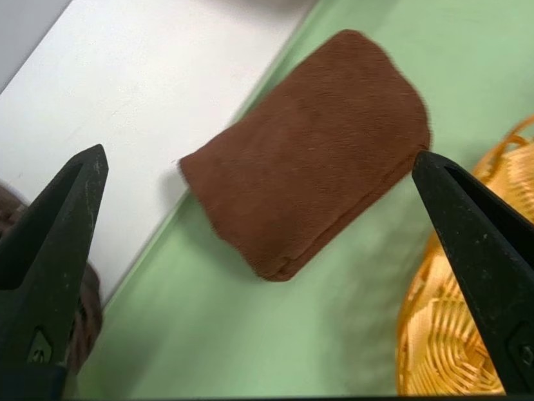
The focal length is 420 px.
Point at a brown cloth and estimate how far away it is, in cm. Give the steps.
Pixel: (288, 175)
Endpoints: (217, 233), (406, 80)
Span in pixels = sqrt((406 - 217)**2 + (233 - 80)**2) = 243 px
Real span ~ 12.1 cm
Distance = focal length * real span / span in pixels = 420 * 12.1 / 243 = 20.9 cm
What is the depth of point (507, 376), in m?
0.083
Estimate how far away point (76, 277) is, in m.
0.095
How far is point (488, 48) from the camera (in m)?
0.259
